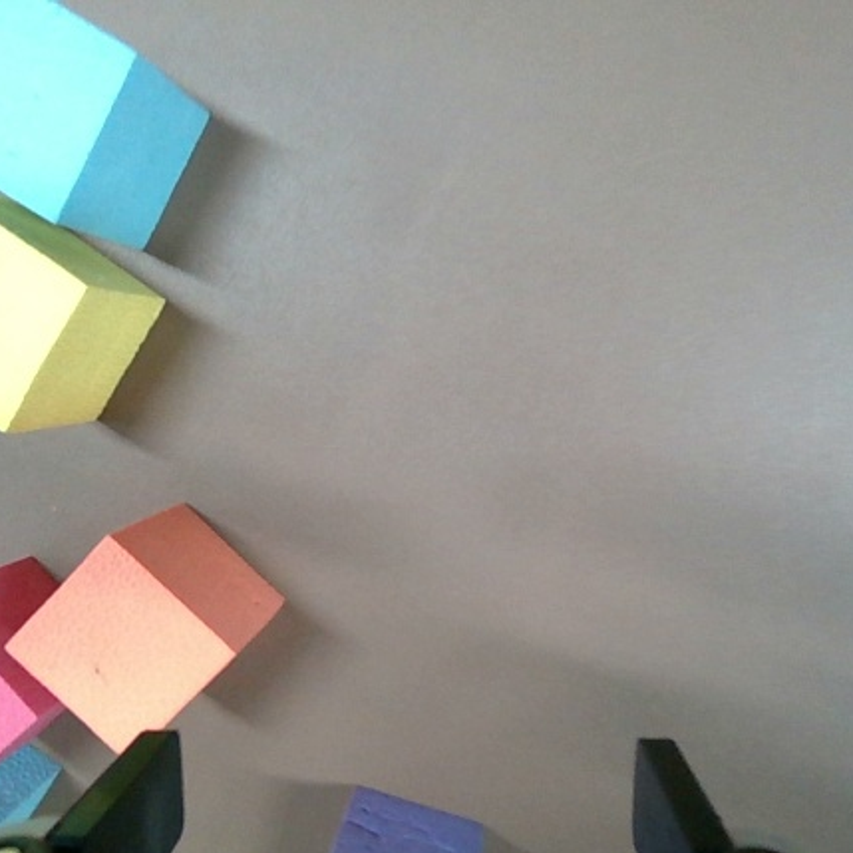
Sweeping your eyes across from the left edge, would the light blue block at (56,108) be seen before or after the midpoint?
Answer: before
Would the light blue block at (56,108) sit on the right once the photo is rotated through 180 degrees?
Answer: yes
